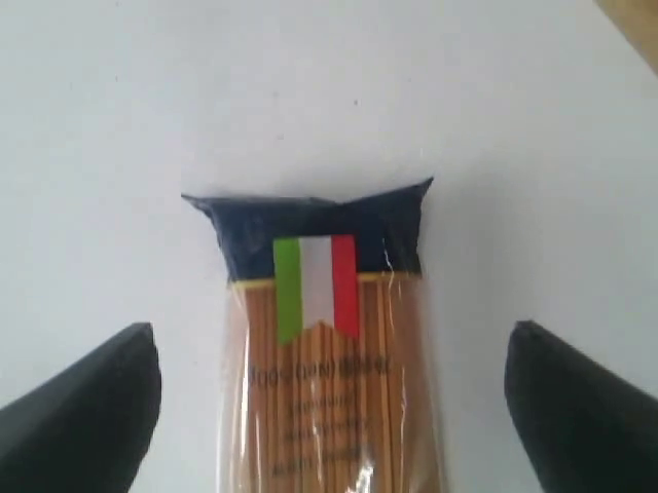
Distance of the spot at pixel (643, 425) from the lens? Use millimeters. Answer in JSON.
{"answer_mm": 75}
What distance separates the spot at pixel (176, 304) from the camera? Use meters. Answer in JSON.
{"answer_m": 0.211}
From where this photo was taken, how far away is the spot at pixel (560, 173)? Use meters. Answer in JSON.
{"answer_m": 0.226}
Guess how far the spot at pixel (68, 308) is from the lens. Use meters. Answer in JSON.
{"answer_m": 0.210}
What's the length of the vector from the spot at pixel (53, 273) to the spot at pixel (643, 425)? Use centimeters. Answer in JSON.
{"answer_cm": 21.1}
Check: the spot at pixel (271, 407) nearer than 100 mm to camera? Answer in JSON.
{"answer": false}
